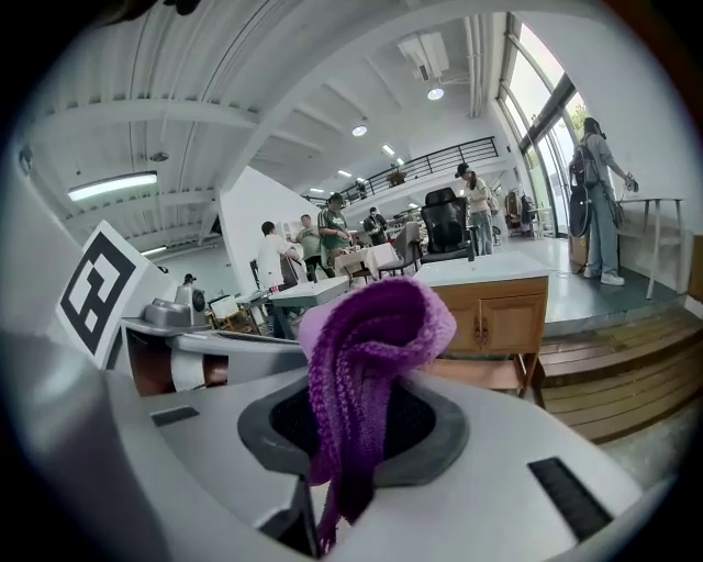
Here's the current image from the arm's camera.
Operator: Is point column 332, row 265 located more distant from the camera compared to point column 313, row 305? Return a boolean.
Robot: true
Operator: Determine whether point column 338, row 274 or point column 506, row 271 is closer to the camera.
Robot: point column 506, row 271
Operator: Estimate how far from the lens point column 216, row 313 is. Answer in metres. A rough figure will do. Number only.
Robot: 1.7
